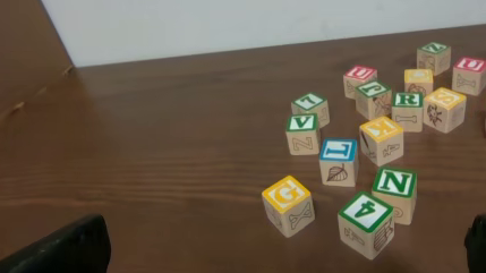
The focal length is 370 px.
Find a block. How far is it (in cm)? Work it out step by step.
Pixel: (366, 225)
Opposite edges: (342, 207), (390, 239)
Span in pixels = √((390 − 342)² + (239 − 207)²) = 58 px
Real span ≈ 4.2 cm
Depth = focal length × real span / span in pixels = 370 × 4.2 / 58 = 26.8 cm
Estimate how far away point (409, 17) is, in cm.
57.7
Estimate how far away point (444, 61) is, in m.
0.458
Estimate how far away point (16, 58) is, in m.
0.595
